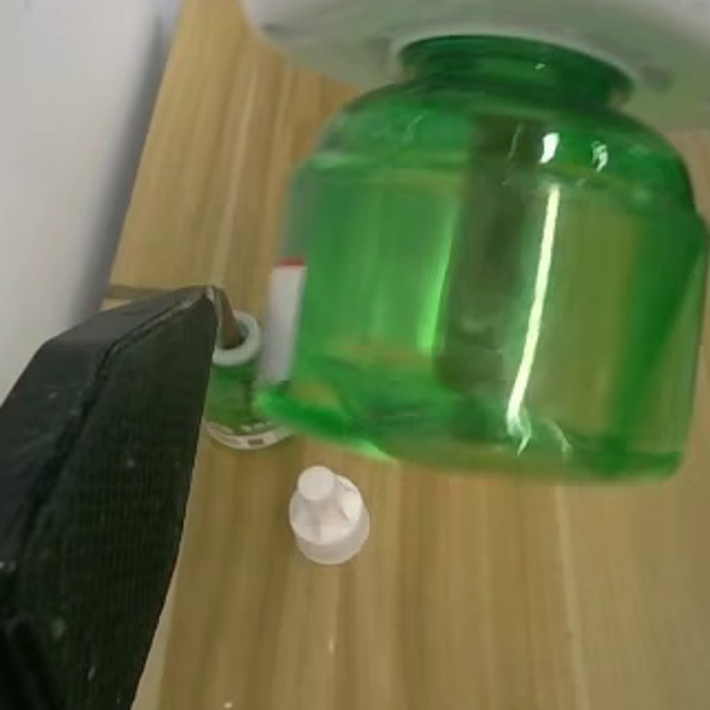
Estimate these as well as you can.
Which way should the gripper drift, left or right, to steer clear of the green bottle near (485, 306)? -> left
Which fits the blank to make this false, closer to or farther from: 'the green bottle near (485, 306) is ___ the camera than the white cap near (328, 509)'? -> farther from
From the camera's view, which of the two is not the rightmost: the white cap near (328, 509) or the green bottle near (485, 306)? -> the white cap
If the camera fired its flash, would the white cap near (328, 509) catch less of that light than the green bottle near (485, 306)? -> yes
